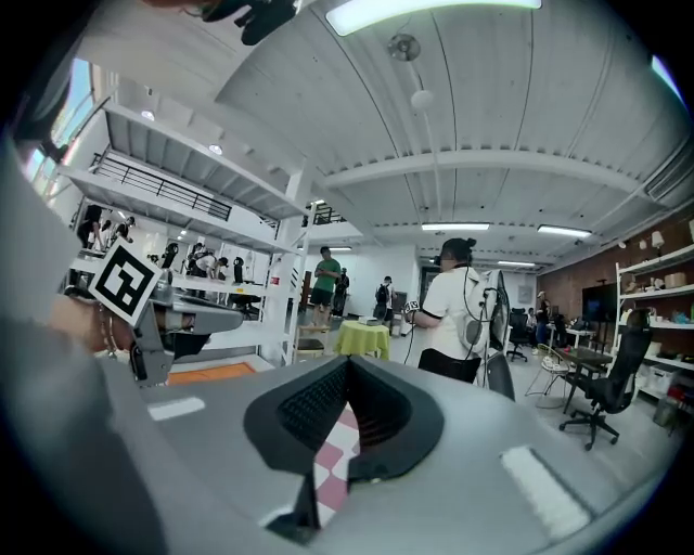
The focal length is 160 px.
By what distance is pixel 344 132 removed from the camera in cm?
151.4

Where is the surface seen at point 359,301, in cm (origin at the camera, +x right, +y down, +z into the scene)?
(33.0, 85.2, 493.8)

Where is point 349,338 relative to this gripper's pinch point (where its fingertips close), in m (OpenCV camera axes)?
(0.018, 0.652, 1.601)

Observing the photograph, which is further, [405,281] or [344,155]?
[405,281]

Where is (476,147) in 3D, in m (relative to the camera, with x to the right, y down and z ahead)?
(1.423, -1.406, 1.261)

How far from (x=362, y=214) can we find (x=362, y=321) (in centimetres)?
242.5

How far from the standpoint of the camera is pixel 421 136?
1.38m

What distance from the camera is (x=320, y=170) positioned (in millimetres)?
2248

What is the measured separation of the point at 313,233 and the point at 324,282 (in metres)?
2.54

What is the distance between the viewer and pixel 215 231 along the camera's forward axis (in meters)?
1.05

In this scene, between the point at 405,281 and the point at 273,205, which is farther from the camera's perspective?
the point at 405,281

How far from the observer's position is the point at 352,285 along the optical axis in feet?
16.82

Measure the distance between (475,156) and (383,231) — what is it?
8.816 ft

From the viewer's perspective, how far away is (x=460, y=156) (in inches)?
53.58

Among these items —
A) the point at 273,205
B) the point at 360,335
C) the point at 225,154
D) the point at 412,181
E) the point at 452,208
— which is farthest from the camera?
the point at 225,154

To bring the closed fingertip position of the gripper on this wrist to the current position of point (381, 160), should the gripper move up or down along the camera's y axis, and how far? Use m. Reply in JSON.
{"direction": "up", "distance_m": 1.545}

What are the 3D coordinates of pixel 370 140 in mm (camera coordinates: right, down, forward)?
(251, -1557, 1580)

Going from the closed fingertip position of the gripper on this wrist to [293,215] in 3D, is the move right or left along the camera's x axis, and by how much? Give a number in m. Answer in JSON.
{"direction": "left", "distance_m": 0.576}

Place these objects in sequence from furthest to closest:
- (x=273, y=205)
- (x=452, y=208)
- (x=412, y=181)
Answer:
(x=452, y=208) → (x=412, y=181) → (x=273, y=205)

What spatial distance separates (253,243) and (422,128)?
6.719 feet

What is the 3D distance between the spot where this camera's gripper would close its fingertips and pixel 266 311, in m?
1.90

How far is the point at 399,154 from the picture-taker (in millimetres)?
1704

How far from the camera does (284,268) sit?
1655 millimetres

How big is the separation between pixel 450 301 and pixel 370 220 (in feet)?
10.80

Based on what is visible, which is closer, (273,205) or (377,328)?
(273,205)

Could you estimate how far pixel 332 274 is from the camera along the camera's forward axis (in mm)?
2956

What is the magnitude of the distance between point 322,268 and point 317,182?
1.47 metres
